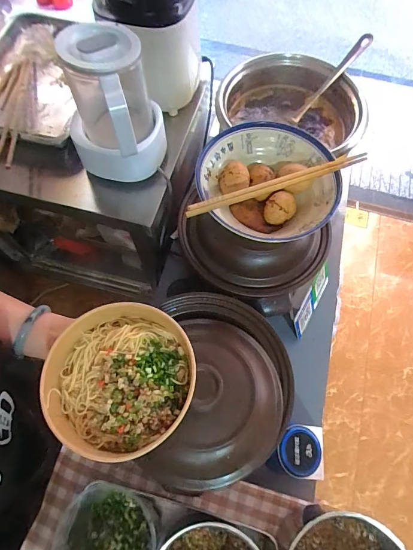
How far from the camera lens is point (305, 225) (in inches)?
18.14

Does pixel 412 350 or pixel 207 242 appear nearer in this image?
pixel 207 242

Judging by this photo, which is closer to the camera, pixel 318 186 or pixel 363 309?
pixel 318 186

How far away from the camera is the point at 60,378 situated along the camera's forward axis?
1.129 ft

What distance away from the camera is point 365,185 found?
1.75 m

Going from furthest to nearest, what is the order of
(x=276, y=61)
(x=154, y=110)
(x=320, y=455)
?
(x=276, y=61) → (x=154, y=110) → (x=320, y=455)

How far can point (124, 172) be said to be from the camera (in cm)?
65.1

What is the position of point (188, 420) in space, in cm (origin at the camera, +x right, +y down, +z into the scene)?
(-2.2, 18.1, 41.9)

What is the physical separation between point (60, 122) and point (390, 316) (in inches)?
51.46

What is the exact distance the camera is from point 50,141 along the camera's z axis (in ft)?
2.21

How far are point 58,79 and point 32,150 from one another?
21.6 centimetres

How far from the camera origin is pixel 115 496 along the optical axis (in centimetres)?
49.9

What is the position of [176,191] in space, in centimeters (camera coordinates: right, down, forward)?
(-9.1, -25.7, 103.0)

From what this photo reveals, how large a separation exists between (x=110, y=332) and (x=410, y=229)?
1504 mm

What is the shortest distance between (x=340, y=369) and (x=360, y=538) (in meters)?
0.85

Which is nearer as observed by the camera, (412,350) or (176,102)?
(176,102)

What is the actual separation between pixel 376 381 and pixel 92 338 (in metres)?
1.20

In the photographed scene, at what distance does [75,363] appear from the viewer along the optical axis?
35.0 cm

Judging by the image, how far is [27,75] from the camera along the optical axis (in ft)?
2.57

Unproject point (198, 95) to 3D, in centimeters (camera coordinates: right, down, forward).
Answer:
(-1.9, -42.8, 80.1)

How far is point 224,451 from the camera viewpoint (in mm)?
419

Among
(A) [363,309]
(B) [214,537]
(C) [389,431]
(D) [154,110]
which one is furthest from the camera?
(A) [363,309]

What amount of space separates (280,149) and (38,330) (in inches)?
16.53
